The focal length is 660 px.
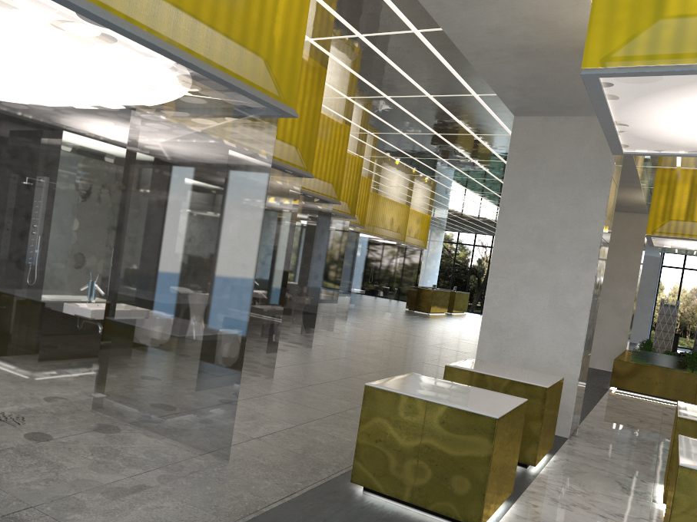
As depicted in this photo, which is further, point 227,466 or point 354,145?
point 354,145

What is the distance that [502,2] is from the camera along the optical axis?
25.2 feet

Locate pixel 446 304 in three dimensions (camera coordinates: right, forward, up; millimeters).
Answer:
(5986, 45269, -2814)

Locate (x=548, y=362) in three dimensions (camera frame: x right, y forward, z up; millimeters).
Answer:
(3248, 12321, -1732)

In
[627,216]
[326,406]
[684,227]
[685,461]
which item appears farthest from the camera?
[627,216]

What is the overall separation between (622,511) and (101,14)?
7754 mm

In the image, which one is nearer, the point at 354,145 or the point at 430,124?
the point at 430,124

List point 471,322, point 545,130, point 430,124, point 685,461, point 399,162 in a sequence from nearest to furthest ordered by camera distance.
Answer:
point 685,461, point 545,130, point 430,124, point 399,162, point 471,322

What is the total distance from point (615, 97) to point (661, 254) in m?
41.8

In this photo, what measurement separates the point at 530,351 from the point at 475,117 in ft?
18.3

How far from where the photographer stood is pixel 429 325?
32690 millimetres

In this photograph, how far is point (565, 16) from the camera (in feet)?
26.2

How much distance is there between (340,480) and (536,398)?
10.5 ft

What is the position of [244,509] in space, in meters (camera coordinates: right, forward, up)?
(-0.94, 5.93, -2.27)

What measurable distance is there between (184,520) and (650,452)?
924cm

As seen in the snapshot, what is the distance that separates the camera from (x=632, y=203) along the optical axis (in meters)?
22.7

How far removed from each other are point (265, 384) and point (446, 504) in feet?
18.4

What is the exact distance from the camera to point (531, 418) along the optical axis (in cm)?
937

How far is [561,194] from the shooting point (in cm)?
1242

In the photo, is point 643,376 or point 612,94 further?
point 643,376

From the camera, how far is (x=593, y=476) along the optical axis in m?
9.86

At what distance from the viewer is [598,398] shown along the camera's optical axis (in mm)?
17780

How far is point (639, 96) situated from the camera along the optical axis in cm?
650
